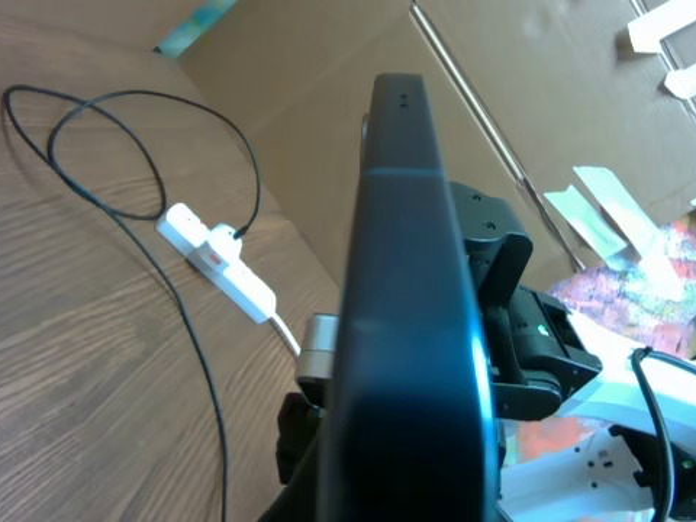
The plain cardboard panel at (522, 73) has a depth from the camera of 839 millimeters.
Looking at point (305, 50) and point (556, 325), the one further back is point (305, 50).
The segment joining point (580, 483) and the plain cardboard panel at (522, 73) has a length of 697 millimeters.
